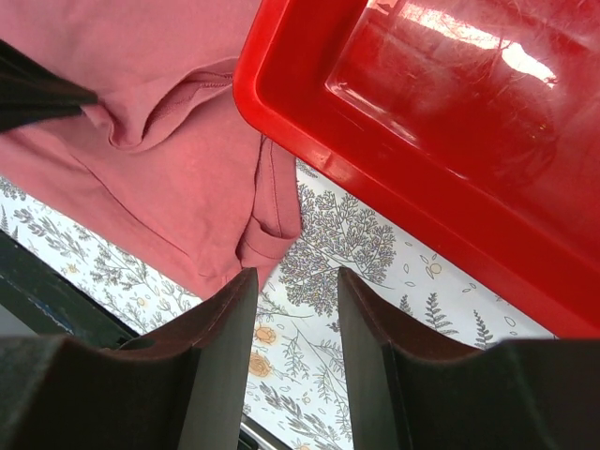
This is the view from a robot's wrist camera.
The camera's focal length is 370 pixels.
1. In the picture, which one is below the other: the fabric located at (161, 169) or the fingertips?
The fingertips appear below the fabric located at (161, 169) in the picture.
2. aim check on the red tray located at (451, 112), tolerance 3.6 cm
No.
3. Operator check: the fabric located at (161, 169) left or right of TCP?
The lateral correction needed for the fabric located at (161, 169) is to the left.
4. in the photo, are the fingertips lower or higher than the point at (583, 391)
In the photo, the fingertips appear higher than the point at (583, 391).
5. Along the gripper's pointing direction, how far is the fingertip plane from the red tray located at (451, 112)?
Counting only the direction the gripper points, the red tray located at (451, 112) is ahead of the jaw tips by 104 mm.
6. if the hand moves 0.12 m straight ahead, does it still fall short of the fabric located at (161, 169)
Yes.
